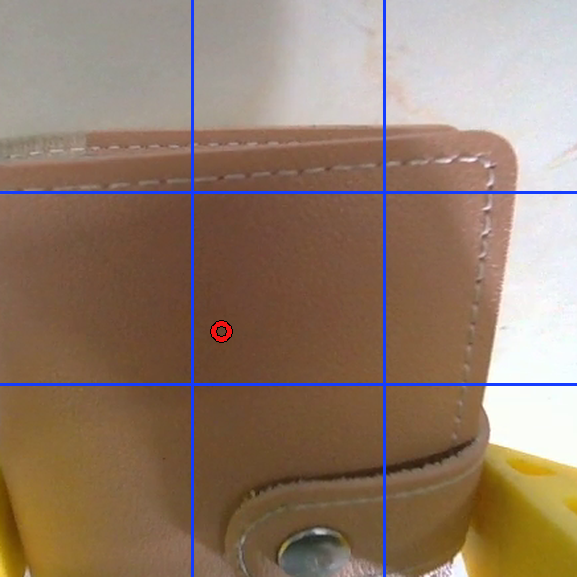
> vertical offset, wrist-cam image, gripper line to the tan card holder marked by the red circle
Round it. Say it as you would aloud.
up by four centimetres
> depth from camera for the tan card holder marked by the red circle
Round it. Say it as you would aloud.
seven centimetres
